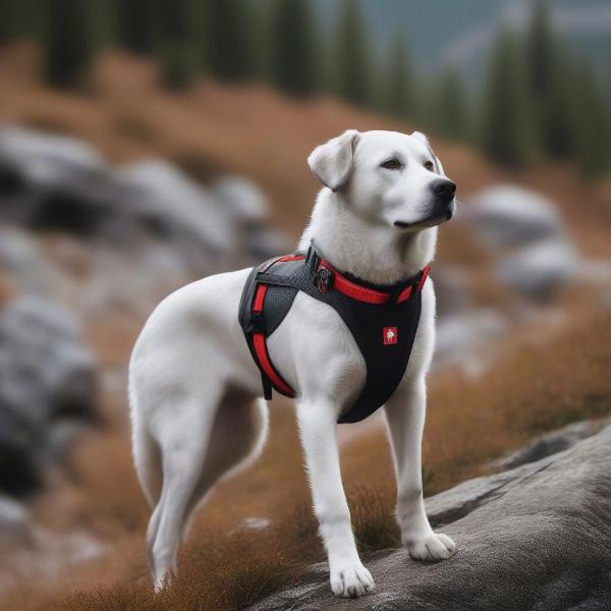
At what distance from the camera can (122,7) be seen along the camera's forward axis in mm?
31750

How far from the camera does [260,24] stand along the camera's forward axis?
3550 cm

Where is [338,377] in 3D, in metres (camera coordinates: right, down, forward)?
(0.16, 0.35, 3.95)

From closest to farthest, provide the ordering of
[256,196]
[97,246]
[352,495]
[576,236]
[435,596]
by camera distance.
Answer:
[435,596], [352,495], [97,246], [256,196], [576,236]

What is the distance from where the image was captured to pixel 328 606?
369cm

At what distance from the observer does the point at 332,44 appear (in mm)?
39719

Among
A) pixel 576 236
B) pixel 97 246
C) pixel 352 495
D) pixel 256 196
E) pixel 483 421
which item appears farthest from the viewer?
pixel 576 236

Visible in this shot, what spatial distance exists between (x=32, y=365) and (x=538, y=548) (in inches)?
409

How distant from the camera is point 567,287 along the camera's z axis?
2531 cm

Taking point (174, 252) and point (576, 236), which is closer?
point (174, 252)

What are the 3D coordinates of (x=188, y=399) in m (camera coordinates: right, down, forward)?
(-0.68, 0.55, 4.72)

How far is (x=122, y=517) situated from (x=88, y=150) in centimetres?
1201

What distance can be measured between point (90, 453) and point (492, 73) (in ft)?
88.5

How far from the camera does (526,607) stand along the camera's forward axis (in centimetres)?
364

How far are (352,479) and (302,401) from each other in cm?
237

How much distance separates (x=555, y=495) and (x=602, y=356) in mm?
3310

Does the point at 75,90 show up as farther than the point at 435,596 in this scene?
Yes

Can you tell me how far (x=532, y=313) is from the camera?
80.6 feet

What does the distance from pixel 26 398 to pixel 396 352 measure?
963cm

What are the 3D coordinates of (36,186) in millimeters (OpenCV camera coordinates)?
(-5982, -2635, 18062)

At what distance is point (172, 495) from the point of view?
15.5 feet

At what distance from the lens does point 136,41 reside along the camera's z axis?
31.7m

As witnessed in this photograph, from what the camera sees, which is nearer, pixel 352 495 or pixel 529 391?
pixel 352 495
